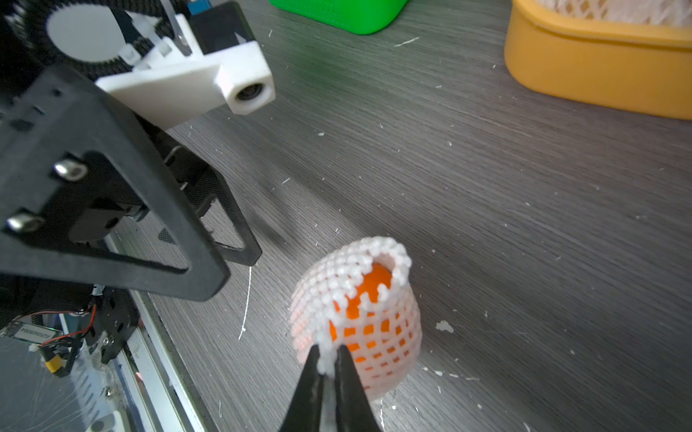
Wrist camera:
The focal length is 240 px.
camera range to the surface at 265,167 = 26.7 centimetres
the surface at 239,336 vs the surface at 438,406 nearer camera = the surface at 438,406
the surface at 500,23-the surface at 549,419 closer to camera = the surface at 549,419
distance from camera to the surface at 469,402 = 15.2 centimetres
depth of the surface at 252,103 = 16.0 centimetres
